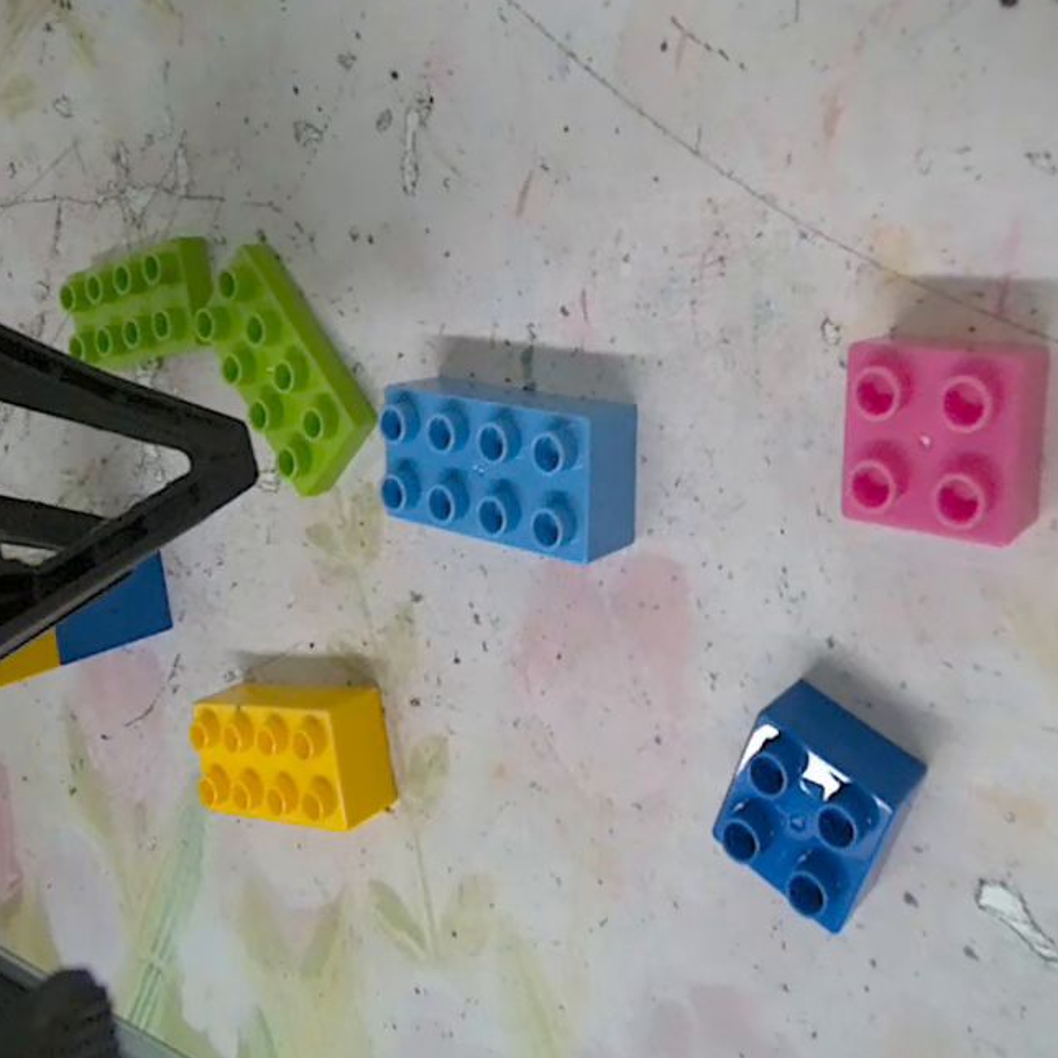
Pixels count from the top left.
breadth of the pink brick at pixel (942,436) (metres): 0.035
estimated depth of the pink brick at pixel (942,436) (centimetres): 19.8
